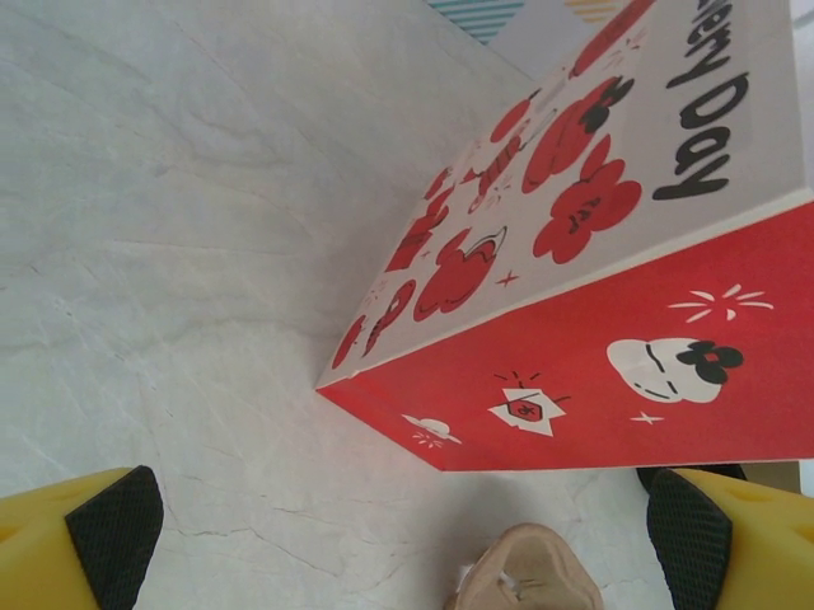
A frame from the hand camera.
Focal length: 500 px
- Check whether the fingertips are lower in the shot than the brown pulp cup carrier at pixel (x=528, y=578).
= no
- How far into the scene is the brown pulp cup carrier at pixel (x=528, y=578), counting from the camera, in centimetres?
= 33.2
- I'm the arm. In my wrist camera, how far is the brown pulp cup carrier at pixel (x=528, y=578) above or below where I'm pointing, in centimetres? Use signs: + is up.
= -23.7
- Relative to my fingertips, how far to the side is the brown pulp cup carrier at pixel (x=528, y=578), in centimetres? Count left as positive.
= -8.6
